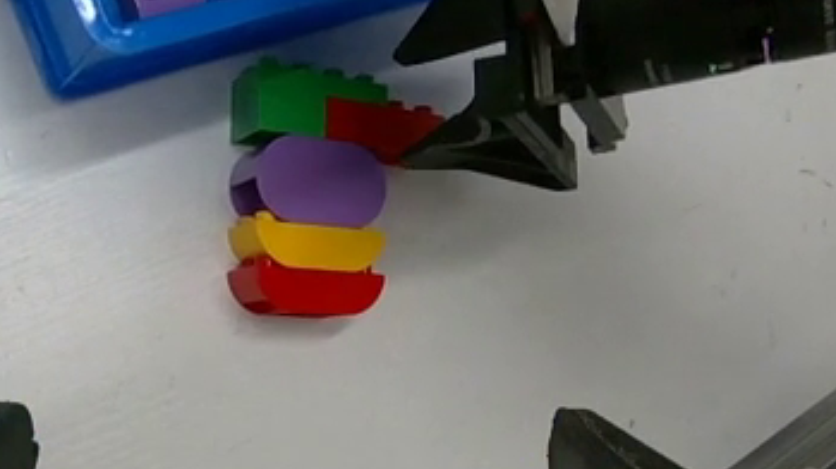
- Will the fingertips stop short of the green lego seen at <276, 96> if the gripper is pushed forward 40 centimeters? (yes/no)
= No.
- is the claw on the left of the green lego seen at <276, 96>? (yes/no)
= No.
